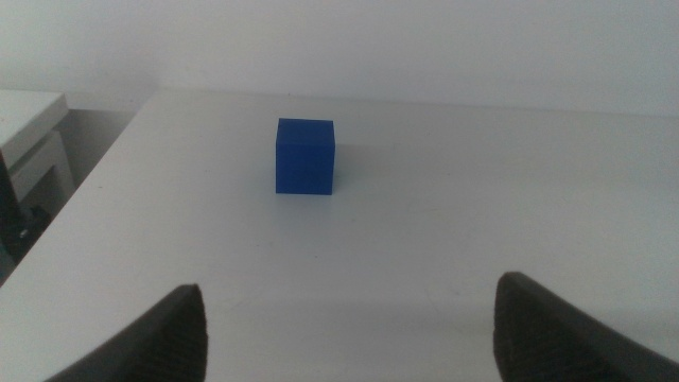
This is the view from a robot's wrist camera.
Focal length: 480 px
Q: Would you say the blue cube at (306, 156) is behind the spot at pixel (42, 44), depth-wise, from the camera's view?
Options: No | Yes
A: No
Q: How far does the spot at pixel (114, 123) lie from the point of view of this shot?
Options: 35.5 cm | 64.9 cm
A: 64.9 cm
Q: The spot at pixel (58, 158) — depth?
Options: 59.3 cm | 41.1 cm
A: 59.3 cm
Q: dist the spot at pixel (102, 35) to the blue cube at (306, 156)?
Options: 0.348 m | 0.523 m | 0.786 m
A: 0.348 m
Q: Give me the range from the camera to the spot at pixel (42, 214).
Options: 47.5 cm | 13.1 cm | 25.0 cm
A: 47.5 cm
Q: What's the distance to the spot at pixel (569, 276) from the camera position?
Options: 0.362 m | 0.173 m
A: 0.362 m
